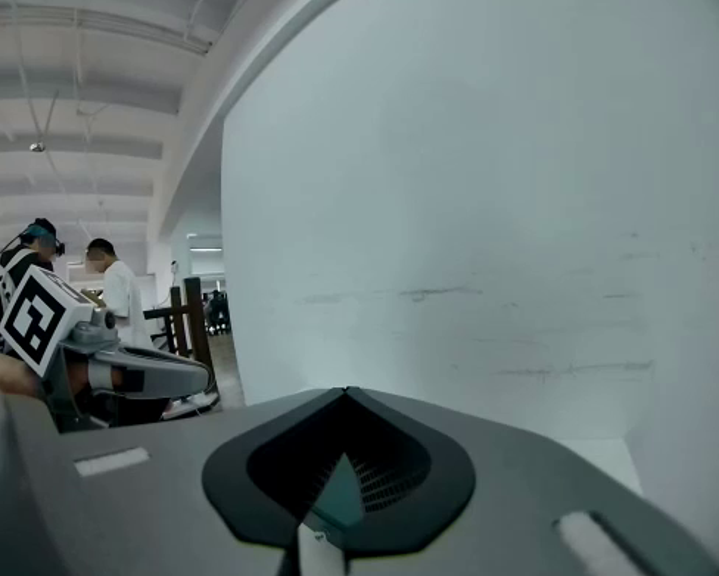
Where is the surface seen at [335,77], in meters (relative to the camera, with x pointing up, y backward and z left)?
(0.596, -0.484, 0.062)

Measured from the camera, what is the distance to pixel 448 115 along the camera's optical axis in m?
0.345

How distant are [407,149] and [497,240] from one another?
251 mm

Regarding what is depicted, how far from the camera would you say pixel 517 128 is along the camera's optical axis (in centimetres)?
28.2

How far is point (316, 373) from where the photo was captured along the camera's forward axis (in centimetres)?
63.8

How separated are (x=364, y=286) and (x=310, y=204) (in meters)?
0.283

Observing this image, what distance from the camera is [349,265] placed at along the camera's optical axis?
52.1 cm

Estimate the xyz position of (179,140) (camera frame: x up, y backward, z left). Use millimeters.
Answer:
(1510, -1617, 1833)

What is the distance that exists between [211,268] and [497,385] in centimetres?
481.4

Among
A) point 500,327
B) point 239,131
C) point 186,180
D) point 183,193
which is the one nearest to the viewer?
point 500,327

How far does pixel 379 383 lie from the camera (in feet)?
1.654

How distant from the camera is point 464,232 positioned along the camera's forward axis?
1.198 ft

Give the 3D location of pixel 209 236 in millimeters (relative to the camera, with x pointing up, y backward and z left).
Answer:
(970, -3640, 2813)

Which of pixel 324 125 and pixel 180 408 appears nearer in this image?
pixel 324 125

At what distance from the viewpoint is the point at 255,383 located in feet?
2.985

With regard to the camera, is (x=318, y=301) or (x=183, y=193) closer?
(x=318, y=301)

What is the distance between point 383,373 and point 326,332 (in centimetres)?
19.2

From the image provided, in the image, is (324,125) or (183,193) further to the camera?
(183,193)

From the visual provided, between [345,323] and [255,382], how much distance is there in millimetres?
659

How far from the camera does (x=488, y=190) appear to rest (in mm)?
331

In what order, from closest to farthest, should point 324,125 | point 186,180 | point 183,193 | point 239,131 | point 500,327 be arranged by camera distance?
point 500,327 → point 324,125 → point 239,131 → point 186,180 → point 183,193

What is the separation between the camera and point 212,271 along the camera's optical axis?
3956 mm

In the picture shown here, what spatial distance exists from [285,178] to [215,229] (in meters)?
3.737
